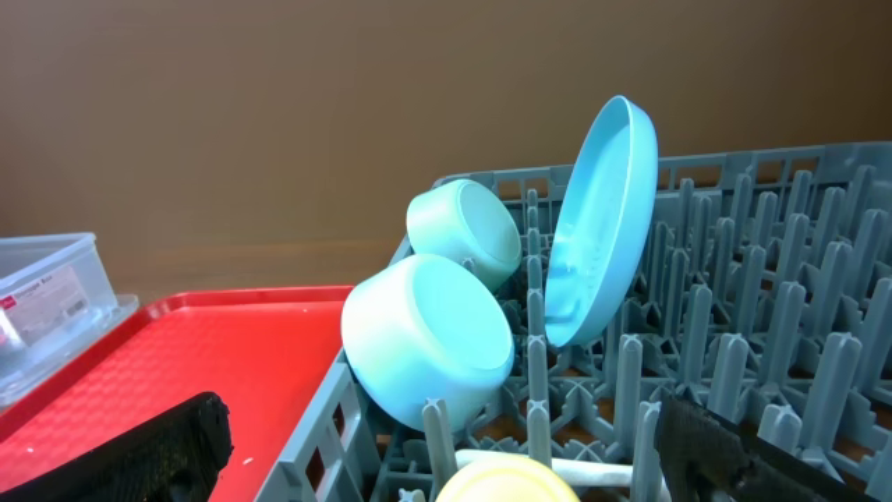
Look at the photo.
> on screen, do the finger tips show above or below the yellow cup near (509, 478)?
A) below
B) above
B) above
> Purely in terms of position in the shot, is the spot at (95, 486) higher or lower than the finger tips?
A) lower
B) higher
A) lower
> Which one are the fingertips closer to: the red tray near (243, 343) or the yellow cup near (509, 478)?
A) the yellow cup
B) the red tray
A) the yellow cup
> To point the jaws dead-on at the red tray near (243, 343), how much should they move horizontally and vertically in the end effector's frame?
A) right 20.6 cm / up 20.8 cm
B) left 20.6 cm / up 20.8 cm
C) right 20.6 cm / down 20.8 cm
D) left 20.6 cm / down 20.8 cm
D) left 20.6 cm / down 20.8 cm
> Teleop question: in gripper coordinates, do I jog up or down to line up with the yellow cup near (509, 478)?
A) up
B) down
B) down
